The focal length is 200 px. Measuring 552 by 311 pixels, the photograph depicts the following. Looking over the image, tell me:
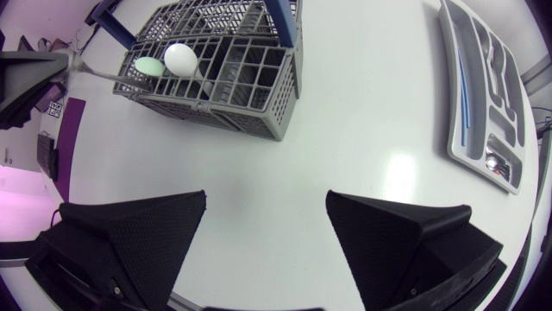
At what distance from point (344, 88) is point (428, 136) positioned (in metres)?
0.15

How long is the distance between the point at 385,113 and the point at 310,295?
0.917 ft

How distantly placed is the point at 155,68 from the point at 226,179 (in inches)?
6.71

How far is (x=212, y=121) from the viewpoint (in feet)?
0.79

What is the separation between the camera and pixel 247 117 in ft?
0.55

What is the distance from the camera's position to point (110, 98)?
0.36 m

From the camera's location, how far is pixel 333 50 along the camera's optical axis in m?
0.27

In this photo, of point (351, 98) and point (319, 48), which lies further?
point (319, 48)

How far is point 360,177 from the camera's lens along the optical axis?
0.23m

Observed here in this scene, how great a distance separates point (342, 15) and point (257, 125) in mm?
271

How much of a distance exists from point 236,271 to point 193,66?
0.27 metres

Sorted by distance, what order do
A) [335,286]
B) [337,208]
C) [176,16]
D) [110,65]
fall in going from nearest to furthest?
[337,208]
[176,16]
[335,286]
[110,65]

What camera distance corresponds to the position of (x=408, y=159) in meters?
0.22

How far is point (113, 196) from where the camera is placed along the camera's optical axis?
30.9cm

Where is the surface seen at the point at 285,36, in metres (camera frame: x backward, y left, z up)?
(-0.136, -0.013, 0.085)

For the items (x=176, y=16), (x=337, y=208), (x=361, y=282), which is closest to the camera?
(x=361, y=282)

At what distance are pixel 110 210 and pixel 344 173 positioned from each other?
0.24 metres

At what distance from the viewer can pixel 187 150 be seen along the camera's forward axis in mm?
286

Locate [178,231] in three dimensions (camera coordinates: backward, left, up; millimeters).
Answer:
(-79, 42, -40)

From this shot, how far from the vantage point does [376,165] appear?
0.757 feet

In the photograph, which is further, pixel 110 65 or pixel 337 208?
pixel 110 65

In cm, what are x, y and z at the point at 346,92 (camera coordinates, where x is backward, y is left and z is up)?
(-25.4, -11.0, 7.4)

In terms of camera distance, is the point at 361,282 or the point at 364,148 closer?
the point at 361,282
